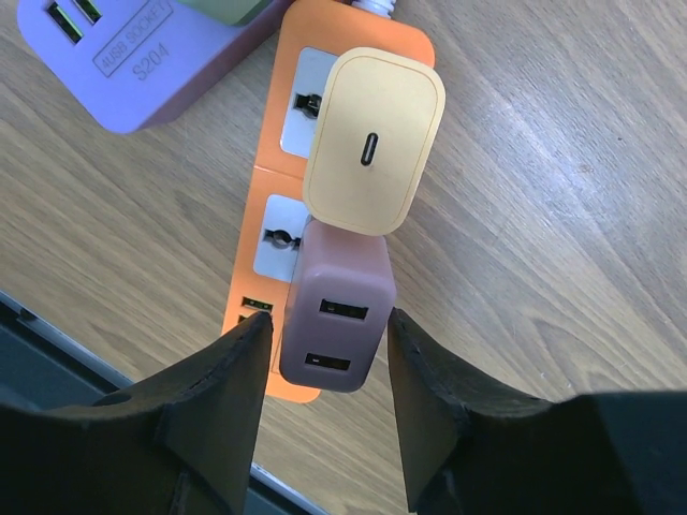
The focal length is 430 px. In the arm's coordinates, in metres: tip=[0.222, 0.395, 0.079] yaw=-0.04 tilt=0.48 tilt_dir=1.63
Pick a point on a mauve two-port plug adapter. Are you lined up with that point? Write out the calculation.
Mauve two-port plug adapter: pixel (335, 323)
Going straight down, the gripper lands at: (330, 315)
Offset right in the picture ≈ 0.004 m
Offset up in the picture ≈ 0.013 m
Picture right, in the arm's axes = (cos(yaw), sin(yaw)) = (cos(-0.04), sin(-0.04)) = (0.999, -0.040)
Picture up, in the arm's axes = (-sin(yaw), cos(yaw)) = (0.040, 0.999)
Move = offset right · picture right + offset up · picture up = 0.004 · (0.999, -0.040) + 0.013 · (0.040, 0.999) = (0.005, 0.013) m
Target = tip + move = (0.222, 0.395) + (0.005, 0.013) = (0.227, 0.408) m
Distance to move = √(0.005² + 0.013²) = 0.014 m
Lined up (within 0.02 m)? 0.014 < 0.02, so yes
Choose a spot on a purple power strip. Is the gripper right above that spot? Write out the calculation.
Purple power strip: pixel (141, 48)
Going straight down, the gripper lands at: (330, 315)
Offset right in the picture ≈ -0.061 m
Offset up in the picture ≈ 0.087 m
Picture right, in the arm's axes = (cos(yaw), sin(yaw)) = (cos(-0.04), sin(-0.04)) = (0.999, -0.040)
Picture up, in the arm's axes = (-sin(yaw), cos(yaw)) = (0.040, 0.999)
Move = offset right · picture right + offset up · picture up = -0.061 · (0.999, -0.040) + 0.087 · (0.040, 0.999) = (-0.057, 0.089) m
Target = tip + move = (0.222, 0.395) + (-0.057, 0.089) = (0.165, 0.484) m
Distance to move = √((-0.057)² + 0.089²) = 0.106 m
Lined up (within 0.02 m)? 0.106 ≥ 0.02, so no
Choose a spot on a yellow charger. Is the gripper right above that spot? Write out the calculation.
Yellow charger: pixel (375, 145)
Going straight down, the gripper lands at: (330, 315)
Offset right in the picture ≈ 0.015 m
Offset up in the picture ≈ 0.061 m
Picture right, in the arm's axes = (cos(yaw), sin(yaw)) = (cos(-0.04), sin(-0.04)) = (0.999, -0.040)
Picture up, in the arm's axes = (-sin(yaw), cos(yaw)) = (0.040, 0.999)
Move = offset right · picture right + offset up · picture up = 0.015 · (0.999, -0.040) + 0.061 · (0.040, 0.999) = (0.017, 0.060) m
Target = tip + move = (0.222, 0.395) + (0.017, 0.060) = (0.239, 0.455) m
Distance to move = √(0.017² + 0.060²) = 0.062 m
Lined up (within 0.02 m)? 0.062 ≥ 0.02, so no
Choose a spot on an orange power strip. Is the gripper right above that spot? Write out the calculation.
Orange power strip: pixel (344, 26)
Going straight down, the gripper lands at: (330, 315)
Offset right in the picture ≈ 0.005 m
Offset up in the picture ≈ 0.091 m
Picture right, in the arm's axes = (cos(yaw), sin(yaw)) = (cos(-0.04), sin(-0.04)) = (0.999, -0.040)
Picture up, in the arm's axes = (-sin(yaw), cos(yaw)) = (0.040, 0.999)
Move = offset right · picture right + offset up · picture up = 0.005 · (0.999, -0.040) + 0.091 · (0.040, 0.999) = (0.009, 0.091) m
Target = tip + move = (0.222, 0.395) + (0.009, 0.091) = (0.231, 0.486) m
Distance to move = √(0.009² + 0.091²) = 0.091 m
Lined up (within 0.02 m)? 0.091 ≥ 0.02, so no
